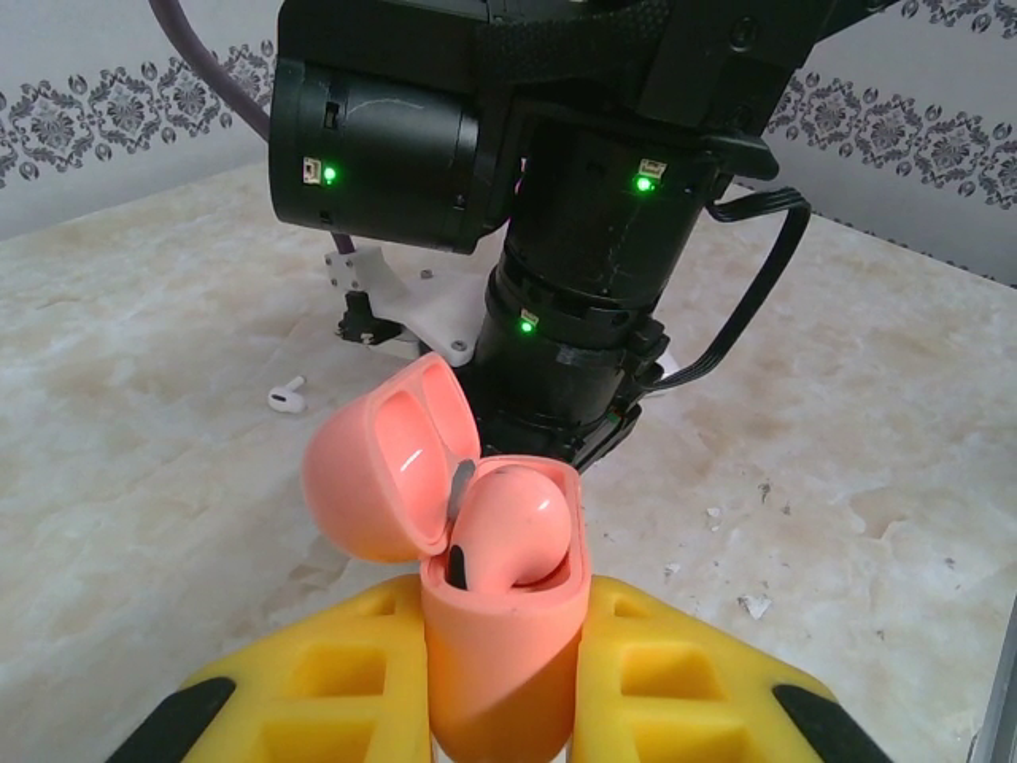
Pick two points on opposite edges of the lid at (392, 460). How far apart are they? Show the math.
Physical size ≈ 2.1 cm
Edge pixels: (355, 401), (447, 546)
Size in the image = sqrt((447 - 355)^2 + (546 - 401)^2) = 172 px
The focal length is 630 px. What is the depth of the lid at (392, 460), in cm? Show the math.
Depth = focal length * physical size / size in the image = 630 * 2.1 / 172 = 7.7 cm
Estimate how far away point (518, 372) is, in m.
0.219
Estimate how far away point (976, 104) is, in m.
0.571
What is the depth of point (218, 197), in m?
0.582
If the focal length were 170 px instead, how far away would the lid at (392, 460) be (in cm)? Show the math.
Depth = focal length * physical size / size in the image = 170 * 2.1 / 172 = 2.1 cm
